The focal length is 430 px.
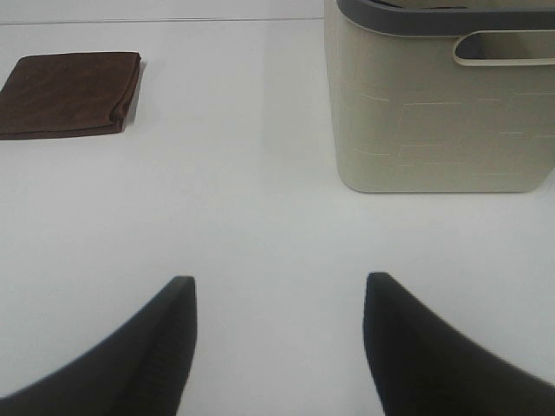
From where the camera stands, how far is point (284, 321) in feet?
1.204

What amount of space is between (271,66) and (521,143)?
0.346 meters

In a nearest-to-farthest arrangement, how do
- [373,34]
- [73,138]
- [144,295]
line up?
[373,34], [144,295], [73,138]

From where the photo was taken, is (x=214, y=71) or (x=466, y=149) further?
(x=214, y=71)

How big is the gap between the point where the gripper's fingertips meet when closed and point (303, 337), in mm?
254

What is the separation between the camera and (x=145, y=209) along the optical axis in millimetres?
449

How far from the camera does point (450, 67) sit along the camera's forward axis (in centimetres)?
32.4

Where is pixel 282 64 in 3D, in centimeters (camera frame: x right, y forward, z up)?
(0.6, 61.6, 18.2)

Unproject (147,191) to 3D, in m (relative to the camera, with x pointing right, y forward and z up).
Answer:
(-0.139, 0.466, 0.001)

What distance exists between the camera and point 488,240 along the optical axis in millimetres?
416

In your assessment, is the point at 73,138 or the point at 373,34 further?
the point at 73,138

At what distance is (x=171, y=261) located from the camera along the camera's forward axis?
1.336 feet

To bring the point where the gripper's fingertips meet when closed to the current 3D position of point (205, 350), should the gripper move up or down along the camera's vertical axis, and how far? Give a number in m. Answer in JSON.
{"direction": "down", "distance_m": 0.096}

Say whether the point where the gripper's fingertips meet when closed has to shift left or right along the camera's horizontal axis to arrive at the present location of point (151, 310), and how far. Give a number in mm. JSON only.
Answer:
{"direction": "left", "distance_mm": 28}

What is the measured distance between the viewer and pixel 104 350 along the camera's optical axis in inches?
3.13

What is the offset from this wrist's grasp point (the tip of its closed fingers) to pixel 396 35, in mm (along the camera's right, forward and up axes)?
(83, 184, 142)

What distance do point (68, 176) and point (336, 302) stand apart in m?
0.320

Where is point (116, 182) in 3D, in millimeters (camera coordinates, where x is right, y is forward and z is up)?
(-176, 475, 12)

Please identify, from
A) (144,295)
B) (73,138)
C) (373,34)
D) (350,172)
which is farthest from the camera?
(73,138)

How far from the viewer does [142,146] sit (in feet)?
1.680

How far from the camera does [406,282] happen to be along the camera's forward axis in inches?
15.28

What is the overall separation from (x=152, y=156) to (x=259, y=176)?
129 millimetres

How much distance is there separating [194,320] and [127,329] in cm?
3.1

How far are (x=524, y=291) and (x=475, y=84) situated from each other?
18.6 cm

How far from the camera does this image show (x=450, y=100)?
0.349 meters

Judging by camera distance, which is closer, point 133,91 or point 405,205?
point 405,205

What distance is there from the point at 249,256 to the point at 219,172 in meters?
0.118
